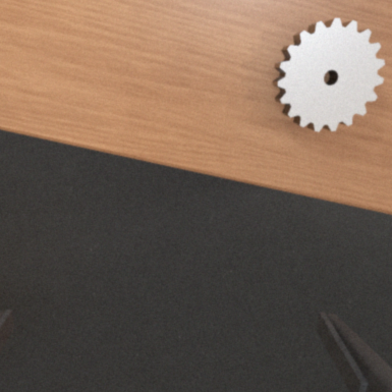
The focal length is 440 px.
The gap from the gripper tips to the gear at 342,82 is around 0.146 meters.
